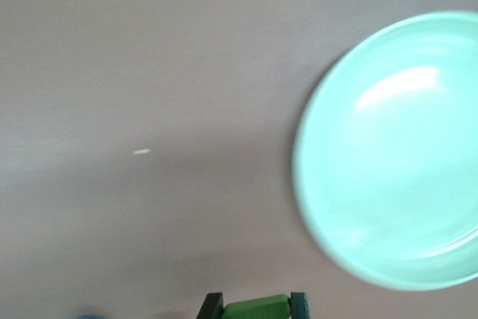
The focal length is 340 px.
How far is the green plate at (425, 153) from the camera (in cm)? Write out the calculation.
True span ≈ 19.9 cm
Edge pixels: (424, 15), (424, 289)
Apparent span = 289 - 15 = 274 px
Distance = focal length × true span / apparent span = 340 × 19.9 / 274 = 24.7 cm
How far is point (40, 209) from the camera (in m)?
0.264
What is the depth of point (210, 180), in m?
0.264
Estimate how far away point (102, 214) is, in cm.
26.7
